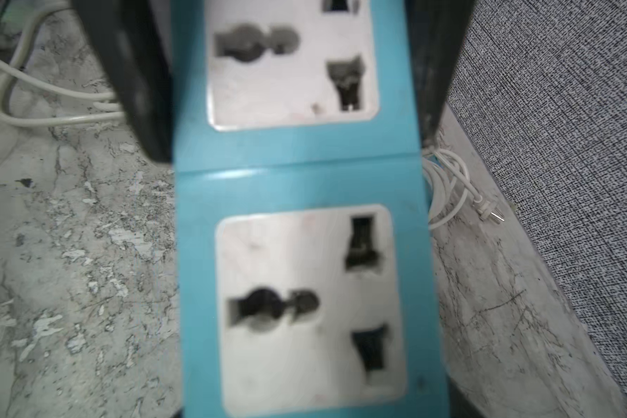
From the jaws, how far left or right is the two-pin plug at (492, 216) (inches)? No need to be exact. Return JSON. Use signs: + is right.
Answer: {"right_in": 11}
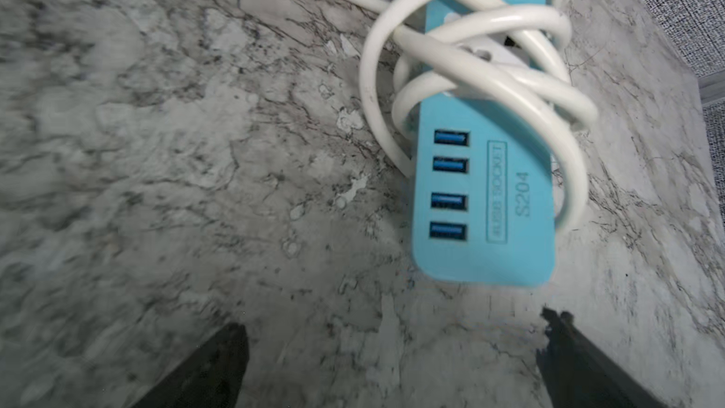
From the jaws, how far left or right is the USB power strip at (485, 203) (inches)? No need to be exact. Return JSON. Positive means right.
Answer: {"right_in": 1}
